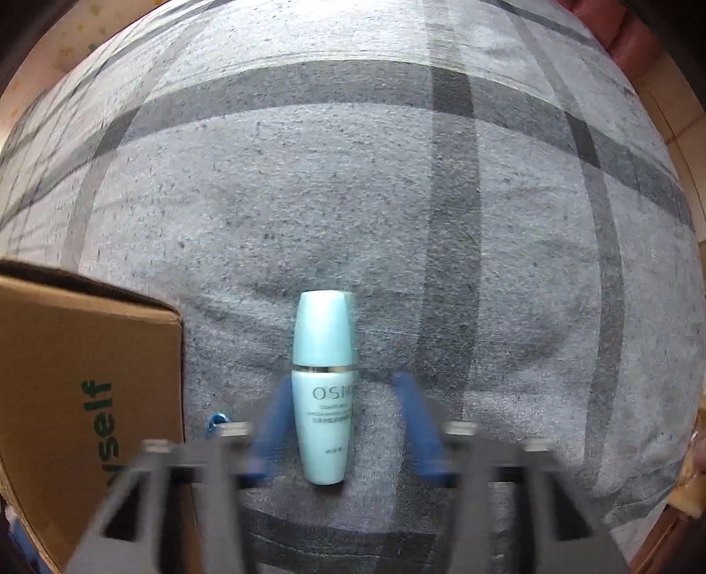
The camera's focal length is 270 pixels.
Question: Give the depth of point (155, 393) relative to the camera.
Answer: Point (155, 393) sits about 10.1 cm away.

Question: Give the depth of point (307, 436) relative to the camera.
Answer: Point (307, 436) sits about 10.3 cm away.

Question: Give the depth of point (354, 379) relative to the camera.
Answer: Point (354, 379) sits about 11.9 cm away.

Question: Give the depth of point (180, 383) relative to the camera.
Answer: Point (180, 383) sits about 12.2 cm away.

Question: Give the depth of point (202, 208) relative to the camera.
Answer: Point (202, 208) sits about 13.2 cm away.

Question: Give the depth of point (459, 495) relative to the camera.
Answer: Point (459, 495) sits about 5.0 cm away.

